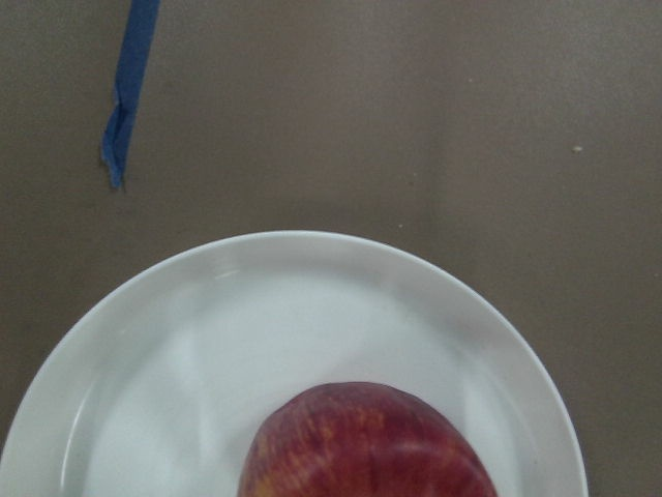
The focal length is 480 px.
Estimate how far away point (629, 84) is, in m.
0.176
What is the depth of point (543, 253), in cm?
17.4
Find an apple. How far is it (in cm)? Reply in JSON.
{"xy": [355, 439], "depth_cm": 11.3}
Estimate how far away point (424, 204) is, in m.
0.173
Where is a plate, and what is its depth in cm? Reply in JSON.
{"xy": [148, 403], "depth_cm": 16.5}
